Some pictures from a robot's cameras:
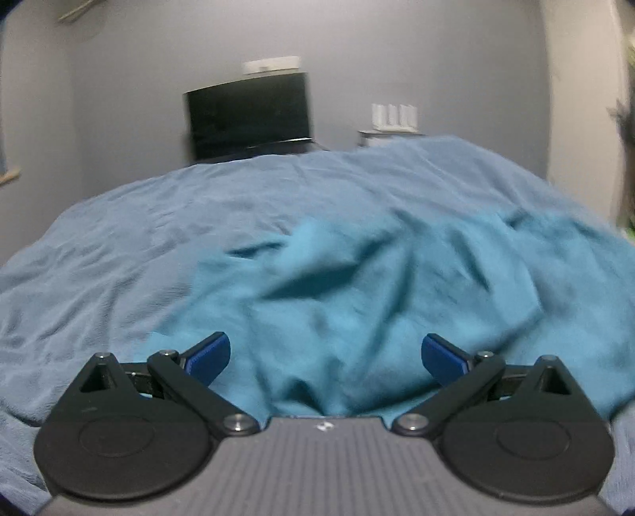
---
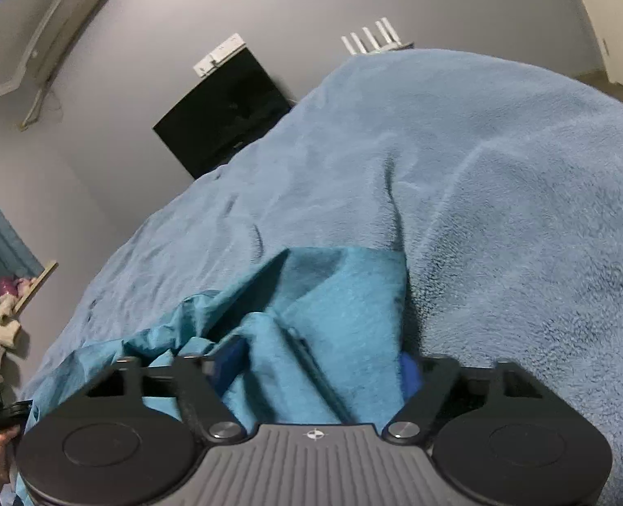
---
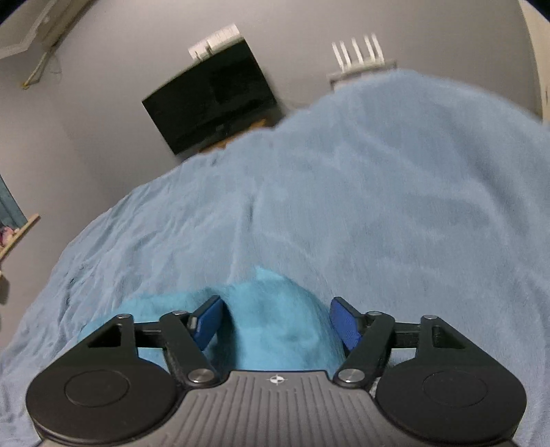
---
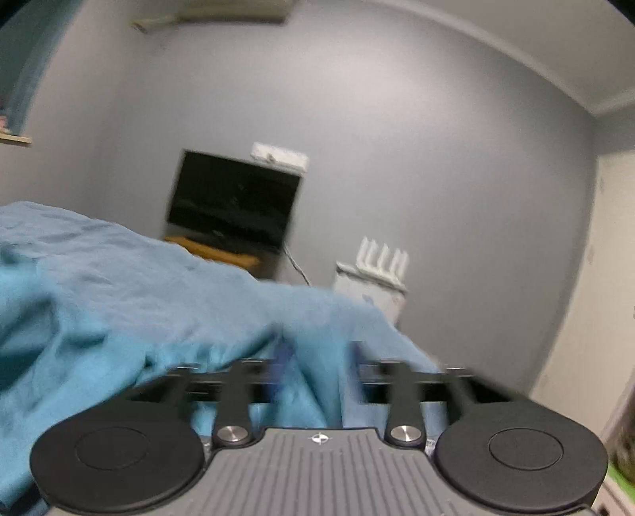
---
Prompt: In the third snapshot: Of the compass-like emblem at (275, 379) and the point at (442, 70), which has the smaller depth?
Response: the compass-like emblem at (275, 379)

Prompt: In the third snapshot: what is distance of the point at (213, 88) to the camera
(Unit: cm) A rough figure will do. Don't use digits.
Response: one hundred forty-five centimetres

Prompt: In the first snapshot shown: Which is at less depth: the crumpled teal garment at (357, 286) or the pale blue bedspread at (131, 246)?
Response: the crumpled teal garment

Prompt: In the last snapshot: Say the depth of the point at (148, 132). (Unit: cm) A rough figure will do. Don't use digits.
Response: one hundred seventy-six centimetres

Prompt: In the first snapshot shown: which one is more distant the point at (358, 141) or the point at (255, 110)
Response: the point at (358, 141)

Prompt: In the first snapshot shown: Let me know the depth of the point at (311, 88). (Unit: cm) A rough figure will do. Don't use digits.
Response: one hundred seventy-seven centimetres

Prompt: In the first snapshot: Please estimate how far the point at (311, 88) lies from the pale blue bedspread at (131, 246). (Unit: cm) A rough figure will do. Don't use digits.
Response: one hundred eighty-two centimetres

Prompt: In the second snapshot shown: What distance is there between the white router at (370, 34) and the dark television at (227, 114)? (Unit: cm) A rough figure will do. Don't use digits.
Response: one hundred centimetres

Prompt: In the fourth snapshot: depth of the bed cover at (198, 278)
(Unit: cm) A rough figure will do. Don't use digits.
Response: seventy-one centimetres

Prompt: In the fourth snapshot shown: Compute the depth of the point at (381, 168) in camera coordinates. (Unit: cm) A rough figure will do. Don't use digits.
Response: one hundred eighty-three centimetres

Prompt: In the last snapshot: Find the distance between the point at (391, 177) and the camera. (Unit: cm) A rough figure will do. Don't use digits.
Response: one hundred eighty-four centimetres

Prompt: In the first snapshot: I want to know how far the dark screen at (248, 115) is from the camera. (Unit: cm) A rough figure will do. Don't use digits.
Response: one hundred seventy-one centimetres

